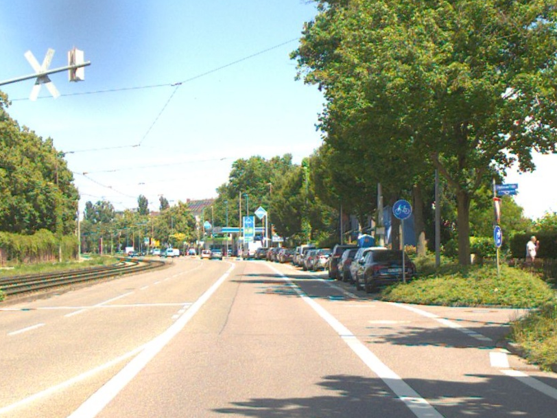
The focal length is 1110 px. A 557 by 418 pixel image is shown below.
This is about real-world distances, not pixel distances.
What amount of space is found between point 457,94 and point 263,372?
81.8 ft

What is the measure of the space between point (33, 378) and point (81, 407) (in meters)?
2.90

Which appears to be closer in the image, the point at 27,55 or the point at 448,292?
the point at 27,55

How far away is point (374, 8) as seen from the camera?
113 ft

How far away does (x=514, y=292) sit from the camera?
31.3 meters

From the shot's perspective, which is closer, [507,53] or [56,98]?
[56,98]

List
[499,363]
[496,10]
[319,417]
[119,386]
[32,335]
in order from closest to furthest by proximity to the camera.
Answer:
[319,417], [119,386], [499,363], [32,335], [496,10]

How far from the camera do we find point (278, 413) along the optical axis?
1034 centimetres

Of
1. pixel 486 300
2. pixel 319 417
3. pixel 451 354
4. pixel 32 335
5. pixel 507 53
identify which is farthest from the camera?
pixel 507 53

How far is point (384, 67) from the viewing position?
110ft

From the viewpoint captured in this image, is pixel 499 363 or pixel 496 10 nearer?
pixel 499 363

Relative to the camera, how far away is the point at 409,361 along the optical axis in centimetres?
1572

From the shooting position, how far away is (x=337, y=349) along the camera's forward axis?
679 inches

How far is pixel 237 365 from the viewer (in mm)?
14760

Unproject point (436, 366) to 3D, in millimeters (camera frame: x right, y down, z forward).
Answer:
(2173, 2057, 15178)

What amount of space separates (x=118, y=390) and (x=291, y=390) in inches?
74.0

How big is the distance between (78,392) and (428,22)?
22996 mm

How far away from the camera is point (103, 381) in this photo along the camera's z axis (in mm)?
12835

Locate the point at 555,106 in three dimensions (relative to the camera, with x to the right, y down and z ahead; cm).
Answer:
(856, -300, 3428)

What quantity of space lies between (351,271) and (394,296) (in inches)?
570

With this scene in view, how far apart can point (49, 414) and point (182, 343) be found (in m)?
7.81

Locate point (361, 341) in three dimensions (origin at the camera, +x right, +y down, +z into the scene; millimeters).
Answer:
(1409, 2154, 18801)

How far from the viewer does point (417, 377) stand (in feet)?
45.0
